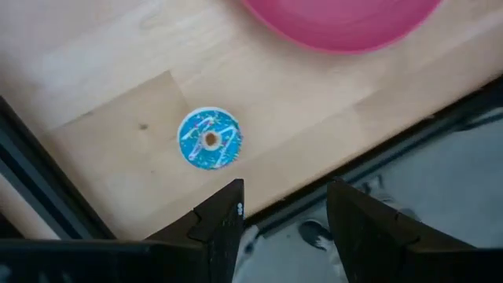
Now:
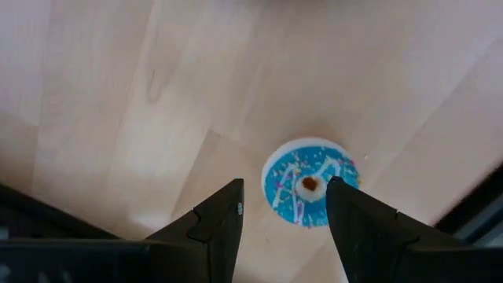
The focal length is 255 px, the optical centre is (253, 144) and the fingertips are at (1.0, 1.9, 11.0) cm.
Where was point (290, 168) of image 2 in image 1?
[208, 118]
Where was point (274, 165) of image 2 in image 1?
[200, 111]
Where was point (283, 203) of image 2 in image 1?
[191, 138]
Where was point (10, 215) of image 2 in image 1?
out of view
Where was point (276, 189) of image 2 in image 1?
[192, 127]
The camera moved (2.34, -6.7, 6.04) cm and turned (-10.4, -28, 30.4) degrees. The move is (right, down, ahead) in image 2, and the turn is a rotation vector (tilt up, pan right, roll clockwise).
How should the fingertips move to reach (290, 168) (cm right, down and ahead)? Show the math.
Same point in image 1: (208, 118)
Lens distortion: small
Corrected for the turn = (208, 118) rotated by (10.4, 28, -30.4) degrees = (310, 64)
Parallax in y = 64 - 168 = -104 px
Pixels from centre = 64 - 144 = -80 px
Depth = (focal length * move down - pixels from centre * move ahead) / parallax = (255 * (-6.7) - (-80) * 6.04) / (-104) = (-1708.5 - (-483.2)) / (-104) = -1225.3 / (-104) = 11.8 cm
Right of the camera = (x - centre x) * depth / focal length = (290 - 253) * 11.8 / 255 = 1.7 cm
Down from the camera = (y - centre y) * depth / focal length = (168 - 144) * 11.8 / 255 = 1.1 cm
Offset = (right, down, depth) - fingertips = (1.7, 1.1, 11.8) - (1.0, 1.9, 11.0) = (0.7, -0.8, 0.8) cm
Would closing now pinch that exact spot? maybe
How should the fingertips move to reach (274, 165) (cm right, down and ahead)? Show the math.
Same point in image 1: (200, 111)
Lens distortion: small
Corrected for the turn = (200, 111) rotated by (10.4, 28, -30.4) degrees = (299, 63)
Parallax in y = 63 - 165 = -102 px
Pixels from centre = 63 - 144 = -81 px
Depth = (focal length * move down - pixels from centre * move ahead) / parallax = (255 * (-6.7) - (-81) * 6.04) / (-102) = (-1708.5 - (-489.24)) / (-102) = -1219.26 / (-102) = 12.0 cm
Right of the camera = (x - centre x) * depth / focal length = (274 - 253) * 12.0 / 255 = 1.0 cm
Down from the camera = (y - centre y) * depth / focal length = (165 - 144) * 12.0 / 255 = 1.0 cm
Offset = (right, down, depth) - fingertips = (1.0, 1.0, 12.0) - (1.0, 1.9, 11.0) = (0.0, -0.9, 1.0) cm
Would closing now pinch that exact spot? maybe
